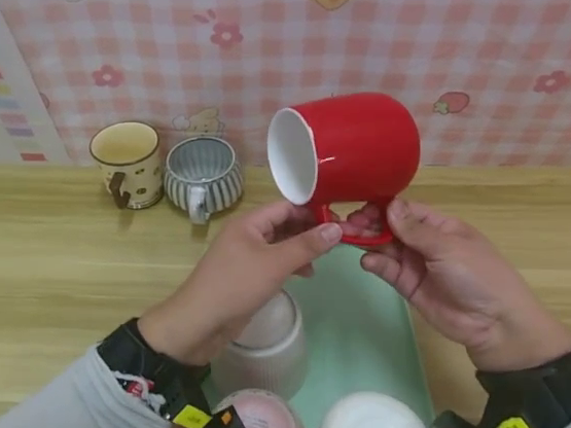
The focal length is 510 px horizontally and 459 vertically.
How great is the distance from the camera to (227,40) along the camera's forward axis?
20.96 inches

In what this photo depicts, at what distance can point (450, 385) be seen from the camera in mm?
505

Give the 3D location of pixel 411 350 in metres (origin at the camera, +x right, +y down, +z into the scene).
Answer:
(0.120, 0.145, 0.533)

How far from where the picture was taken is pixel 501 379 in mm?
363

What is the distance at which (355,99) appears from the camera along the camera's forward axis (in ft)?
1.203

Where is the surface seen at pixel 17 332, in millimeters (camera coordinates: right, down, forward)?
(-279, 136, 524)

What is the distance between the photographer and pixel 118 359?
328mm

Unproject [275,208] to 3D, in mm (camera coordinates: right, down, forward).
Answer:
(-8, -6, 395)

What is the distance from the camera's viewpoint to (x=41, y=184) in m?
0.659

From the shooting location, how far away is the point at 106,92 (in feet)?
1.972

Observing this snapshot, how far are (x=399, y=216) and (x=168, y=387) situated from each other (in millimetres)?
209

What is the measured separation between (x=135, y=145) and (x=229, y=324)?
0.324 m

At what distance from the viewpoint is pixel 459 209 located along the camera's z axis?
70.1 cm

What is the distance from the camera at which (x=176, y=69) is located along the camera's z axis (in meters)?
0.568

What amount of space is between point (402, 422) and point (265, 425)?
0.316 ft

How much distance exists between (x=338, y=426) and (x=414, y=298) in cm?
11.5
